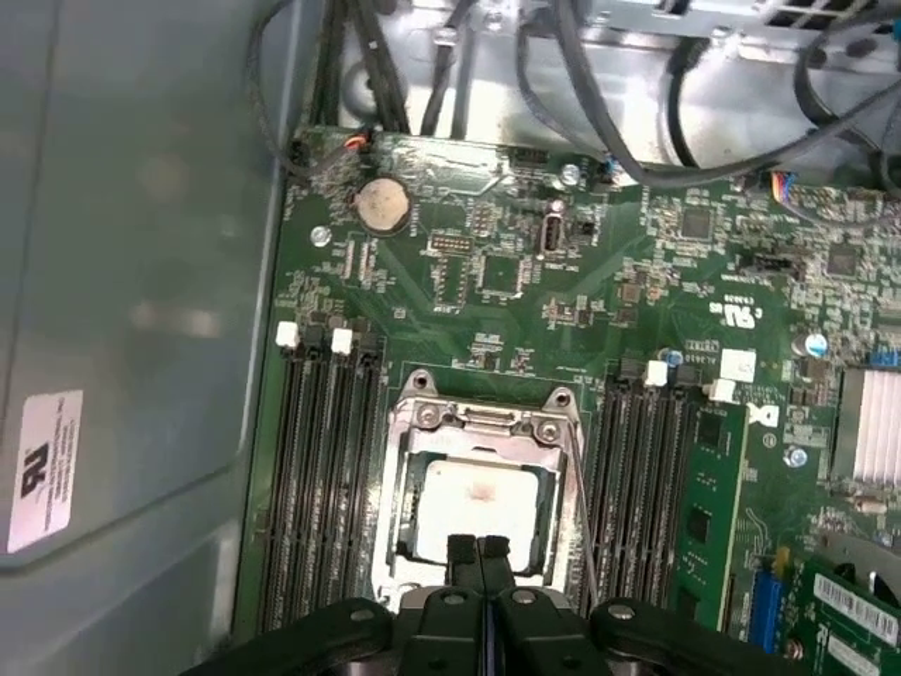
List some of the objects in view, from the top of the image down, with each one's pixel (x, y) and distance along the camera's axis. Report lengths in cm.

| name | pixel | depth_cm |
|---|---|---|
| black cable | [689, 52] | 22.2 |
| black cable | [444, 58] | 23.4 |
| black cable | [576, 62] | 16.0 |
| black cable | [380, 68] | 22.8 |
| black cable | [252, 71] | 18.0 |
| black cable | [325, 96] | 23.5 |
| black cable | [811, 104] | 20.4 |
| black cable | [537, 107] | 23.2 |
| black cable | [887, 162] | 21.9 |
| black cable | [889, 217] | 21.5 |
| blue connector | [881, 358] | 21.2 |
| green expansion card | [653, 396] | 21.1 |
| black RAM slot | [331, 402] | 21.8 |
| silver heat sink | [867, 449] | 20.5 |
| black RAM slot | [638, 464] | 21.4 |
| blue connector | [767, 590] | 20.8 |
| green expansion card | [832, 623] | 17.7 |

